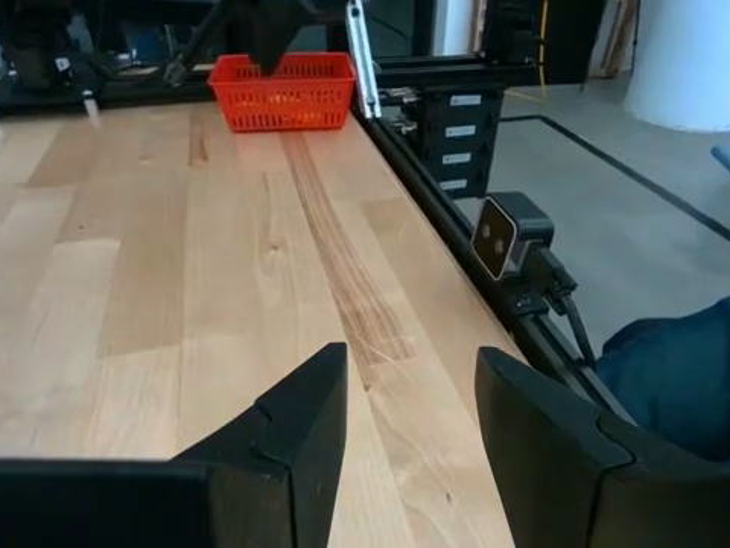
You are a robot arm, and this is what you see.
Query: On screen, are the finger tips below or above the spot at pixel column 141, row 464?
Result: above
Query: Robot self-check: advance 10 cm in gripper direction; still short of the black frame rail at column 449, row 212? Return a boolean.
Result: true
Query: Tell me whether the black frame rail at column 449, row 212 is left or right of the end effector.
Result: right
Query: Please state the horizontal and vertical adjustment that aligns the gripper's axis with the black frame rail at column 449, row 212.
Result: right: 6.0 cm, then down: 3.1 cm
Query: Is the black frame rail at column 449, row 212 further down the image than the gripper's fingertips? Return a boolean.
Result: false
